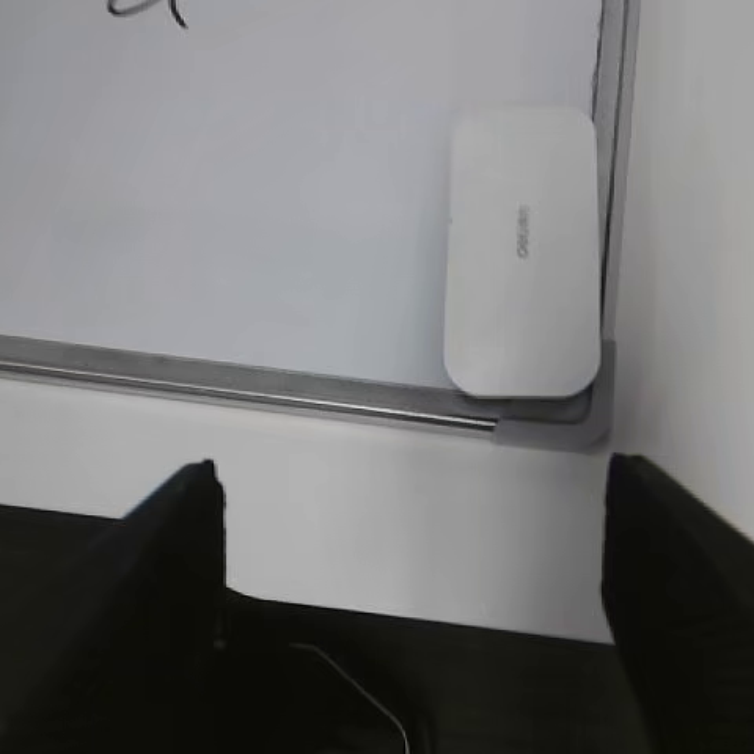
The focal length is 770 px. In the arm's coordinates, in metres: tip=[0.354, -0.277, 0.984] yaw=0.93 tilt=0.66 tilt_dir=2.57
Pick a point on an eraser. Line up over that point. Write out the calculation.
Eraser: at (522, 247)
Going straight down, the gripper lands at: (426, 522)
Error right in the picture ~ 0.041 m
Error up in the picture ~ 0.108 m
Picture right, in the arm's axes = (cos(yaw), sin(yaw)) = (cos(0.93), sin(0.93)) = (0.598, 0.802)
Picture up, in the arm's axes = (-sin(yaw), cos(yaw)) = (-0.802, 0.598)
Move = error right * picture right + error up * picture up = 0.041 * (0.598, 0.802) + 0.108 * (-0.802, 0.598) = (-0.062, 0.097) m
Target = tip + move = (0.354, -0.277) + (-0.062, 0.097) = (0.292, -0.180) m
Length of the move = sqrt((-0.062)**2 + 0.097**2) = 0.115 m
Lined up already (within 0.02 m)? 0.115 >= 0.02, so no
